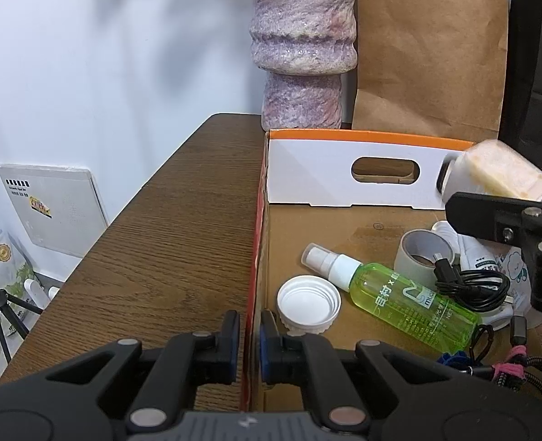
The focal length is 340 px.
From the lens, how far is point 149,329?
0.715 feet

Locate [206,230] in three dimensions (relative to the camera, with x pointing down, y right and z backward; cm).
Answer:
(0.9, -5.8, -30.1)

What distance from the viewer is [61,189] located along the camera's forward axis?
77.1 centimetres

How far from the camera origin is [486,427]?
0.155ft

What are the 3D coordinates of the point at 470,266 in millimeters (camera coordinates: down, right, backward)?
(31, 144, -214)

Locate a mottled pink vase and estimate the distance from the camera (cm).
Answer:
[304,29], 32.9 cm

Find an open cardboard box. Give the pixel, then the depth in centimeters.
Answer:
(360, 212), 31.5 centimeters

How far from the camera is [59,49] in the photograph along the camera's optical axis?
1.753ft

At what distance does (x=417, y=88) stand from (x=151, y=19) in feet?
1.411

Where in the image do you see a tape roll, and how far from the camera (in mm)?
(426, 248), 241 mm

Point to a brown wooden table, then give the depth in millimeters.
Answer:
(169,225), 307 millimeters

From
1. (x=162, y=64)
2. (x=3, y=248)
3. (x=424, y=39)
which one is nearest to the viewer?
(x=424, y=39)

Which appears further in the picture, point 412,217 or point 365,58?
point 365,58

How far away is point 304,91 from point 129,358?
378 millimetres

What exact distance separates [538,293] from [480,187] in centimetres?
6.2

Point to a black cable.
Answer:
(474, 288)

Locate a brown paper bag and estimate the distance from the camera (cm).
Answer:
(429, 43), 35.3 cm

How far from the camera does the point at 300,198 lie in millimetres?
318

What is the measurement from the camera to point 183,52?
0.507 m

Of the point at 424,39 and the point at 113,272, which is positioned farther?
the point at 424,39

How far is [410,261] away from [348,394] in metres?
0.179

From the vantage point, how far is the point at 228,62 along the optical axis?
50.4 centimetres

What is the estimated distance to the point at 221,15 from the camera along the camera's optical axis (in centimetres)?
45.7
